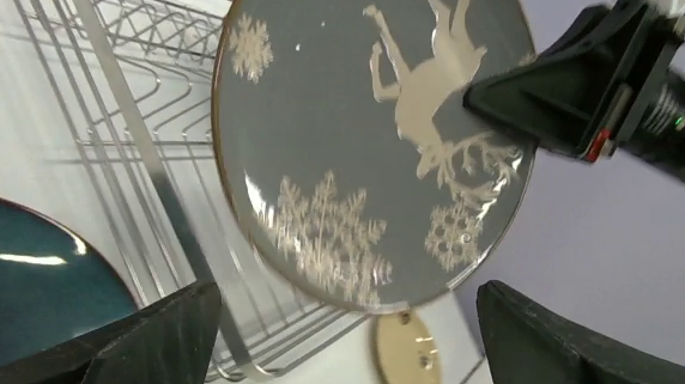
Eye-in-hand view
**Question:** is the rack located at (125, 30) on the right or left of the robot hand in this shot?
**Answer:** left

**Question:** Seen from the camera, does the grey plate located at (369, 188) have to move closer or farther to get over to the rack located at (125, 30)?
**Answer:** farther

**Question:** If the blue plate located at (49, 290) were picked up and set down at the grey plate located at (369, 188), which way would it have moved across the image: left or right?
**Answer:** right

